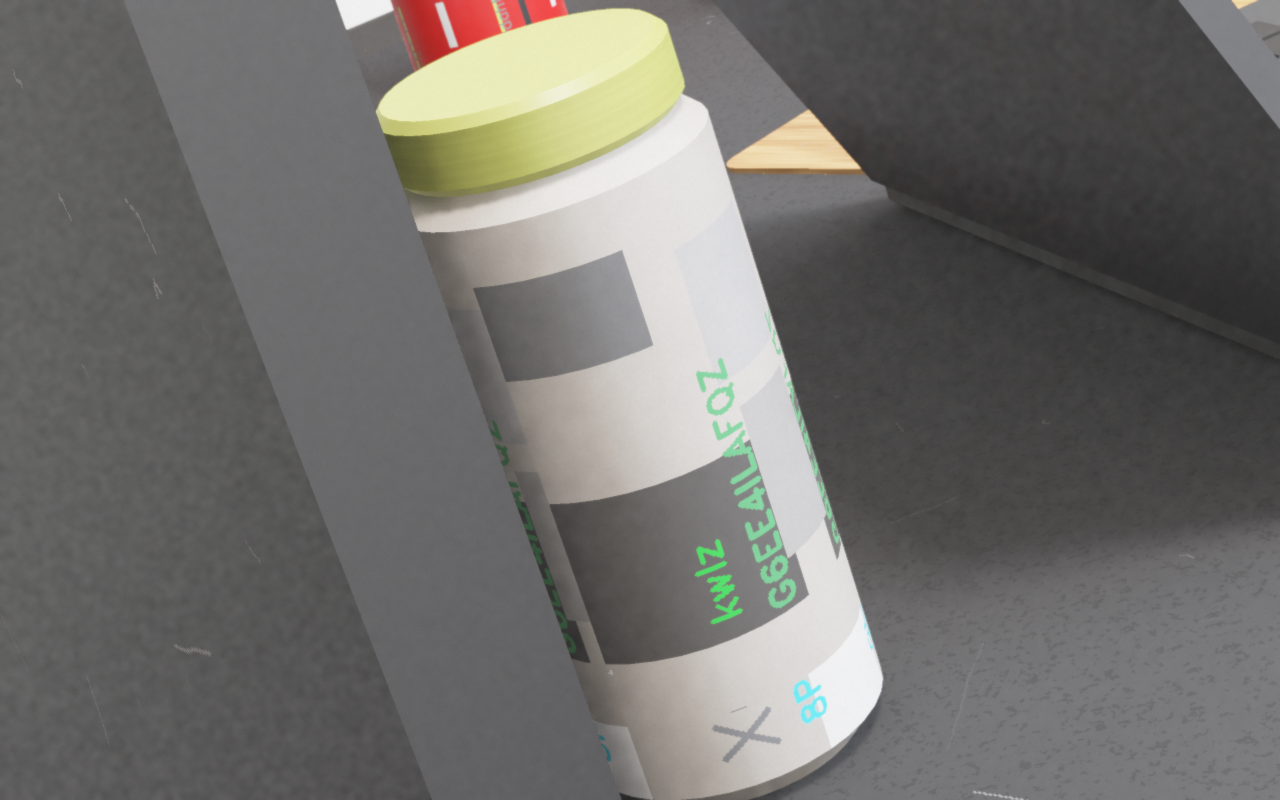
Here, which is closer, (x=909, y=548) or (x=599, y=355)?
(x=599, y=355)

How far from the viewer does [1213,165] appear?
581 millimetres

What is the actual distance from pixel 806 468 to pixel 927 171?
254 millimetres

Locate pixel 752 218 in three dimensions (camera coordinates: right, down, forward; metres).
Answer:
(0.035, -0.057, 0.881)

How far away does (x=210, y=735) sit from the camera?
0.429 m

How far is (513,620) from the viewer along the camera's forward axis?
11.91 inches

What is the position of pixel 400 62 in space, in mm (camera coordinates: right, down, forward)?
(-104, -146, 1217)

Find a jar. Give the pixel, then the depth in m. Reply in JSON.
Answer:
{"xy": [638, 402], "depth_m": 0.518}

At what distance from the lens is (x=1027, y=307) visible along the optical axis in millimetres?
744

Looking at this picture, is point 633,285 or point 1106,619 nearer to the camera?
point 633,285

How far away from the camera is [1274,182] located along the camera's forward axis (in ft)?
1.836

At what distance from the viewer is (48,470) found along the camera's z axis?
46.3 centimetres

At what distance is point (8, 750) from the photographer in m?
0.789

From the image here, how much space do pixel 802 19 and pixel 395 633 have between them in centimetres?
47.6

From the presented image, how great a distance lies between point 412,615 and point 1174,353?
42.2 cm

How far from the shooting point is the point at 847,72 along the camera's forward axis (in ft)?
2.494

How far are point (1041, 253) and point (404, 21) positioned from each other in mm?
432
